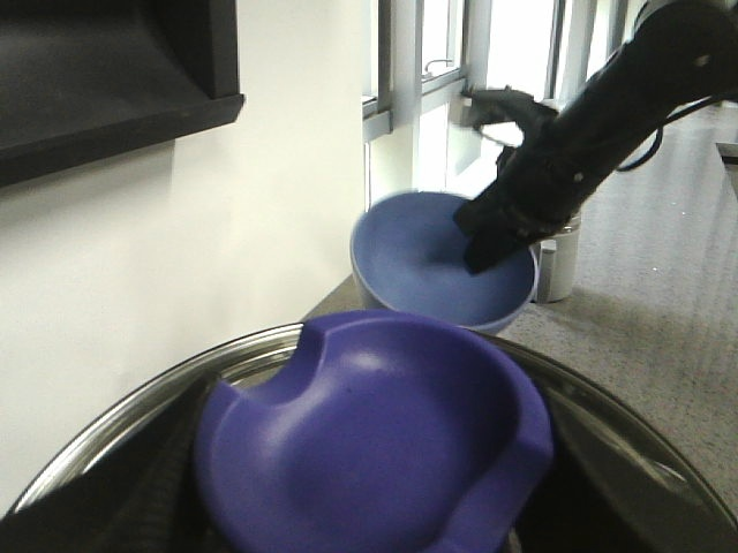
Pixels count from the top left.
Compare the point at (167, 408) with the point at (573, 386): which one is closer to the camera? the point at (167, 408)
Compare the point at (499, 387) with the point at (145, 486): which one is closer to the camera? the point at (145, 486)
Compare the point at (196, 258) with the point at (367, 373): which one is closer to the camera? the point at (367, 373)
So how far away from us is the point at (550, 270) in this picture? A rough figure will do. 765 millimeters
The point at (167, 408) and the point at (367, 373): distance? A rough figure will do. 35 millimeters
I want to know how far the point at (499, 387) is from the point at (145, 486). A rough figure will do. 58 millimeters
